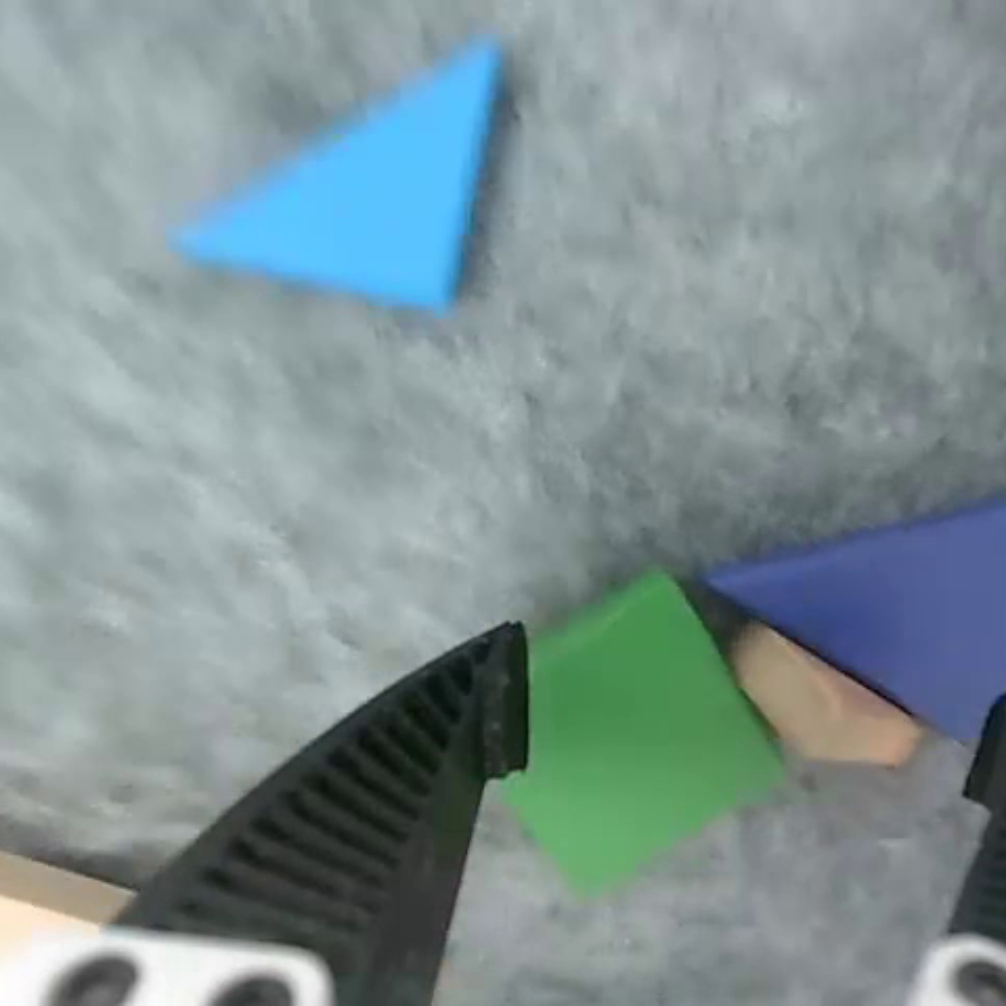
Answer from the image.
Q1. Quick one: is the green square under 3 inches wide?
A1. Yes.

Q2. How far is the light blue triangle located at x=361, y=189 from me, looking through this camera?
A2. 5 inches.

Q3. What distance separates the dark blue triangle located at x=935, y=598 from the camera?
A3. 5 inches.

